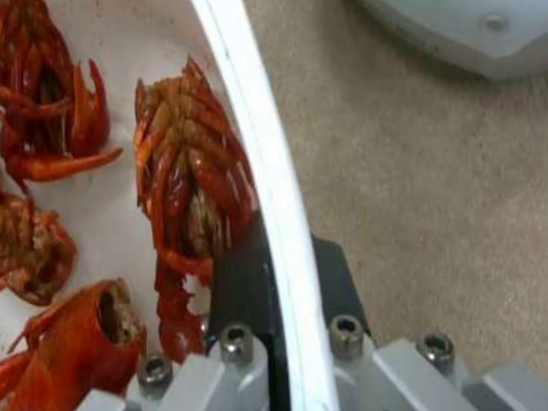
(1) How far is the spot at (441,132) from me, looking through this camera?
Solution: about 70.1 centimeters
(2) How far is the spot at (426,22) from me, looking through this camera?
Solution: about 57.7 centimeters
(3) How far is the spot at (485,143) from me, looking through this camera?
Solution: about 68.5 centimeters
(4) How far is the spot at (384,107) from me, looking through this camera?
Solution: about 72.3 centimeters
(5) How far is the spot at (352,109) from me, looking through this camera?
Solution: about 73.7 centimeters
(6) How far is the spot at (501,302) from me, looking through this camera?
Solution: about 68.8 centimeters
